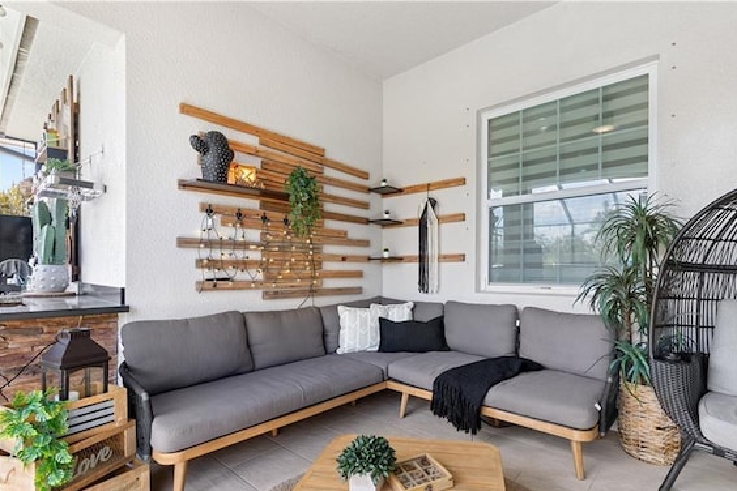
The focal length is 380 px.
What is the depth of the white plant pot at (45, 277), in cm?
261.3
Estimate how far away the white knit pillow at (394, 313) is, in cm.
339.2
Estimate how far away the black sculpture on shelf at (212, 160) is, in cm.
263.3
